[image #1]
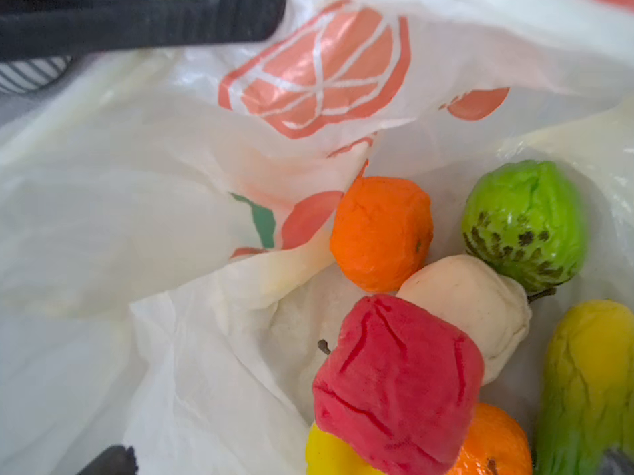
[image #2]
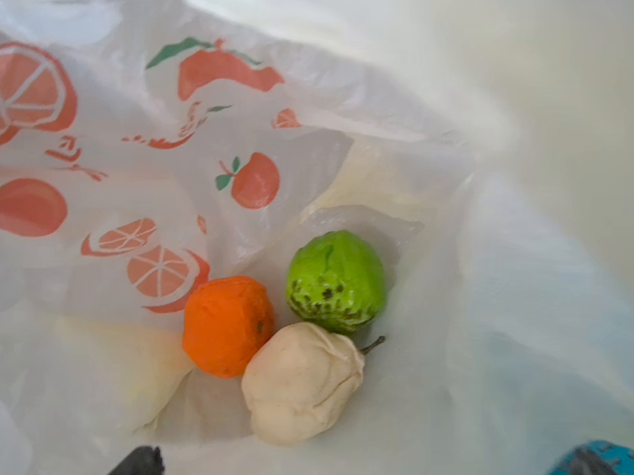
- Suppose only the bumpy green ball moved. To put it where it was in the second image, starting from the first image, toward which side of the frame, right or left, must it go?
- left
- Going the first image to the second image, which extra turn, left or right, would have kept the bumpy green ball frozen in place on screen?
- left
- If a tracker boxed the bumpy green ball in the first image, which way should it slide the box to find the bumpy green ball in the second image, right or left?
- left
